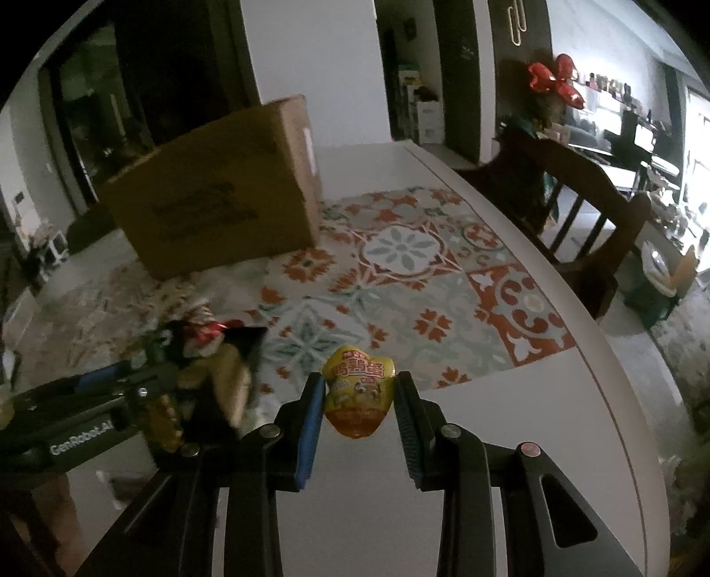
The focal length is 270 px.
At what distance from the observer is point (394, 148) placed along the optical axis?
508 millimetres

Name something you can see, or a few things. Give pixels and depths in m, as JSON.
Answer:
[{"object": "patterned floral mat", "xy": [399, 275], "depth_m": 0.228}, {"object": "dark wooden chair", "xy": [577, 208], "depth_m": 0.312}, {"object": "small yellow snack pouch", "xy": [357, 391], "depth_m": 0.107}, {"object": "white table", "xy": [488, 399], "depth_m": 0.145}]

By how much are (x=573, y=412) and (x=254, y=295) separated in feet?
0.880

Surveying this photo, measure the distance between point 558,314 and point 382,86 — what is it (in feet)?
4.341

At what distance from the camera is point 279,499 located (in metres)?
0.118

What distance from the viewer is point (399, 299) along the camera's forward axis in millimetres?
210

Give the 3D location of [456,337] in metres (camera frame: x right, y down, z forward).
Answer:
(0.067, 0.021, 0.179)

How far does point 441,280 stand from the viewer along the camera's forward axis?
21.8cm

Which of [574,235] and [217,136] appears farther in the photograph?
[574,235]

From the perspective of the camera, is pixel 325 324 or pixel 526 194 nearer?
pixel 325 324

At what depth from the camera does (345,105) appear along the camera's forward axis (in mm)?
1043

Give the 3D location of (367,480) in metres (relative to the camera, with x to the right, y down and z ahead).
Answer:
(0.004, 0.092, 0.124)

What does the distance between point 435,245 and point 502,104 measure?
7.798 feet

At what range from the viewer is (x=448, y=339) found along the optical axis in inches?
7.03

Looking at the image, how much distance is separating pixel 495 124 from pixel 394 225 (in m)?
2.343

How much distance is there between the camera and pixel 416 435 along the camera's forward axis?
0.073 metres

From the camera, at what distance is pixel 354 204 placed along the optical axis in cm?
33.3

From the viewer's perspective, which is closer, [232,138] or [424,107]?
[232,138]
